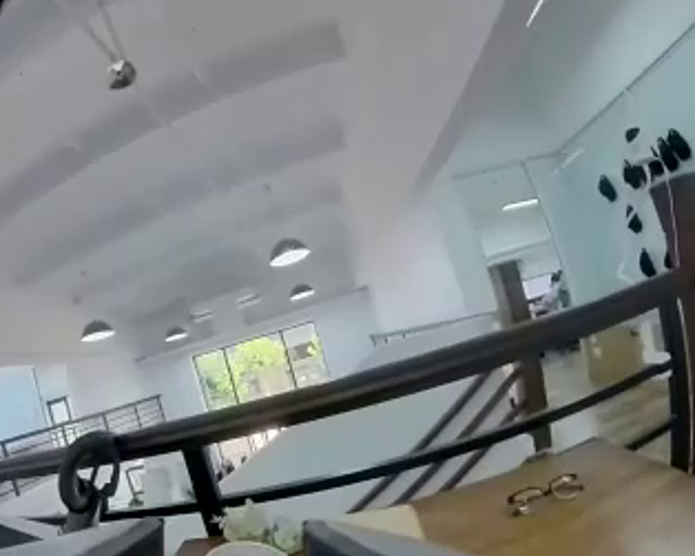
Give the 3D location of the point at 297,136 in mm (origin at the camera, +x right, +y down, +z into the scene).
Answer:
(-526, -1715, 4024)

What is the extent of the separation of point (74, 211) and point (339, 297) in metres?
4.18

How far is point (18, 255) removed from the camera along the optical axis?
3285 millimetres

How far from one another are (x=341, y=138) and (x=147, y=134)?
2373mm

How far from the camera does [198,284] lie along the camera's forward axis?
5.33 metres

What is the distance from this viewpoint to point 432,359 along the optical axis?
29.69 inches

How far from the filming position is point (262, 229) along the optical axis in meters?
5.47

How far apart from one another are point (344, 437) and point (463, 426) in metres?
0.82

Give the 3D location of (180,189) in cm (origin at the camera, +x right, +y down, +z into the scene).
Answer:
(-203.4, -121.1, 392.4)

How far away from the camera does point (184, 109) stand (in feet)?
9.77

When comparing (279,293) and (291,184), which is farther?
(279,293)

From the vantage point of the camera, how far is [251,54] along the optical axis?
2.79 meters

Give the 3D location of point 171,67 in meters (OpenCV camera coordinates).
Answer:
(-1.364, -1.917, 2.514)

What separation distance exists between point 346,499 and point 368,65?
341.2 cm

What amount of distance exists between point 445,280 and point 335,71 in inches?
92.17

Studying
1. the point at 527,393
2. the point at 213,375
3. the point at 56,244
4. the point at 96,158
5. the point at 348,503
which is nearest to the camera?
the point at 348,503

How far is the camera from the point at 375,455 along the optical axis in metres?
2.02

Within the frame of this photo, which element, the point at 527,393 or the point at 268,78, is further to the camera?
the point at 268,78

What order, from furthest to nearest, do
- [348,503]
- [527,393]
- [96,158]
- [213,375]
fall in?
[213,375] > [96,158] > [527,393] > [348,503]

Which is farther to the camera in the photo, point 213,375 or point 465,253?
point 213,375

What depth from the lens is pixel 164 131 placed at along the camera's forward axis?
120.26 inches

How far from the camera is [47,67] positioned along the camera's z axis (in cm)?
180.0

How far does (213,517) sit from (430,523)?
51.6 centimetres
